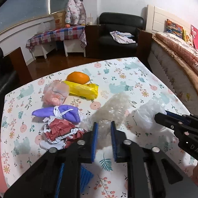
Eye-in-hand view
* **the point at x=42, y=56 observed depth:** 64.4 inches
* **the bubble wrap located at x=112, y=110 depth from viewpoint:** 5.4 inches
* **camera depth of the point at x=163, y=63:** 27.0 inches
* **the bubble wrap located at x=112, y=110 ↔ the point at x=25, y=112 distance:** 8.3 inches
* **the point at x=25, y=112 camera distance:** 7.1 inches
